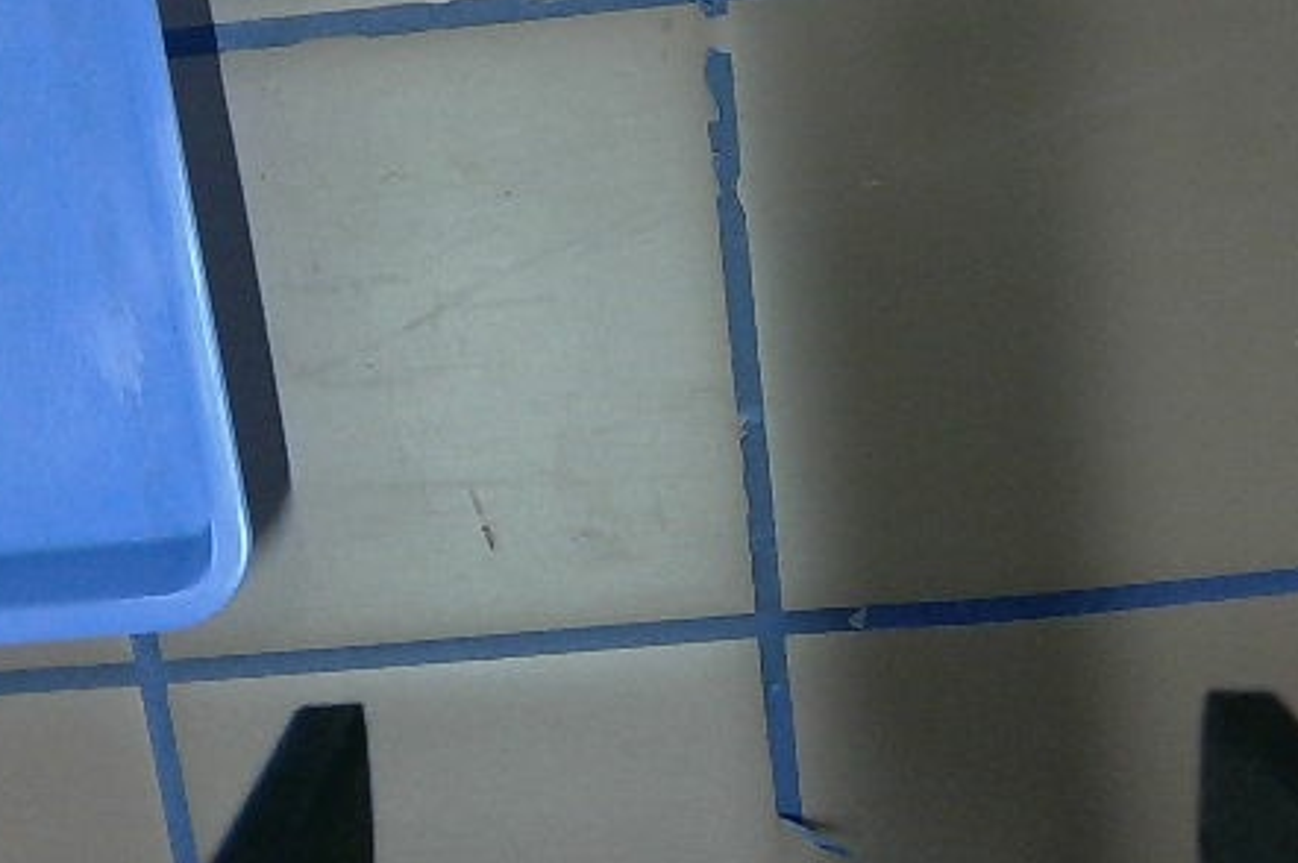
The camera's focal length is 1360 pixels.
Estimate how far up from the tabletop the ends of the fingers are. Roughly 32.9 centimetres
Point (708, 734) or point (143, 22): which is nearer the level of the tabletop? Point (708, 734)
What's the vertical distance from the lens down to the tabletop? Roughly 47.5 centimetres
